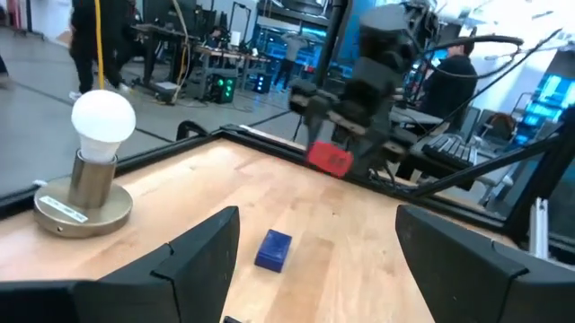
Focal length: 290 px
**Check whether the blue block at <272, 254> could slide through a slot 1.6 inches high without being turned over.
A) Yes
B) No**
A

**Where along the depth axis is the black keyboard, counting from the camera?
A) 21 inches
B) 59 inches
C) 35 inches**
C

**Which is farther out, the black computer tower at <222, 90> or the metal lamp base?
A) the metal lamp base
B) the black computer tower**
B

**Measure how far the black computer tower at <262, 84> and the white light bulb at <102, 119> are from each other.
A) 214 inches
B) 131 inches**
A

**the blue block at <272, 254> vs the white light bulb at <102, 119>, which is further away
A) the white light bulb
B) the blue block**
B

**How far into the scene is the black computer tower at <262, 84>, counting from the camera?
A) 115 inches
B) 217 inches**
B

